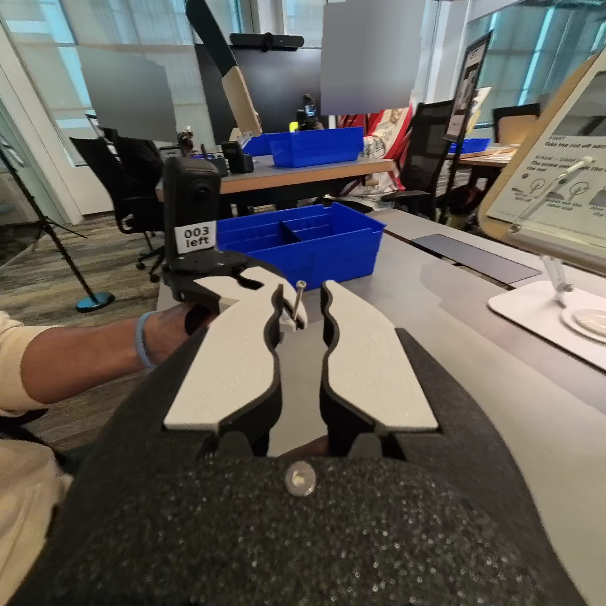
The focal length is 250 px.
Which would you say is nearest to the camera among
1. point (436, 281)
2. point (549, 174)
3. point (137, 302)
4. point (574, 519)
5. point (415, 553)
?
point (415, 553)

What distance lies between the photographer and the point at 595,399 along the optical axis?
0.870 ft

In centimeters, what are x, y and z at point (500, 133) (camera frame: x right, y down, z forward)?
(175.0, -149.6, 225.0)

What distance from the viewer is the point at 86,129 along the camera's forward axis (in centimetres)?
376.6

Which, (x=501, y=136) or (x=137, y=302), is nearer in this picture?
(x=137, y=302)

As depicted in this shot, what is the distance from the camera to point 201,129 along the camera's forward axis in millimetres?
4054

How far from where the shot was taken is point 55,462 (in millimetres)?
345

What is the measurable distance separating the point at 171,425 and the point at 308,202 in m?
1.478

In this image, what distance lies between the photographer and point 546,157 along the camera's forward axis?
320 millimetres

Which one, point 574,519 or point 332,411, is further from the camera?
point 574,519

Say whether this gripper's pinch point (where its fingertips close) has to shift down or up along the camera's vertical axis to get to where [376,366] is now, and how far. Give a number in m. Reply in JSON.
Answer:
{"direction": "down", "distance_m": 0.029}

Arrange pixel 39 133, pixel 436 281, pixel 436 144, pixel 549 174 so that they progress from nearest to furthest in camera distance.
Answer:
pixel 549 174, pixel 436 281, pixel 436 144, pixel 39 133

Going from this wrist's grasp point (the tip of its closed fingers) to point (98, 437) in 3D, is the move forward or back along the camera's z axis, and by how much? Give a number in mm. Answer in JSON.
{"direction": "back", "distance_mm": 84}

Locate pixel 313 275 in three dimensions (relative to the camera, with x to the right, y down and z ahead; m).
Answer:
(0.020, -0.051, 0.465)

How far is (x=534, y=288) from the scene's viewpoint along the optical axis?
434 millimetres

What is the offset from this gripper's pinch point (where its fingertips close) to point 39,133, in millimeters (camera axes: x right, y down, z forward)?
(-3637, -2333, 3368)

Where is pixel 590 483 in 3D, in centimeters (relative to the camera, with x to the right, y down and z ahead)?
(23.3, 14.6, 20.6)

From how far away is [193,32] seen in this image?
11.550 feet

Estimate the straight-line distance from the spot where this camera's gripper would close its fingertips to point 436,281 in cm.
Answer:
42.2

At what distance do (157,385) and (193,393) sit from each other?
12mm

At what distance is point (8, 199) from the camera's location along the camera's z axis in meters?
3.195

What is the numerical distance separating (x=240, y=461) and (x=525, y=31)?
8.034 meters

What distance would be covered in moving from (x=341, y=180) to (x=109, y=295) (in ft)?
6.395

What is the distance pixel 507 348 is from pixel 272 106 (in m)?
4.105

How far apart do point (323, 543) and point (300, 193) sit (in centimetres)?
87.9

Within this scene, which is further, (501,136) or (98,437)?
(501,136)

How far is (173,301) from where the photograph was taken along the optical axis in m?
0.472
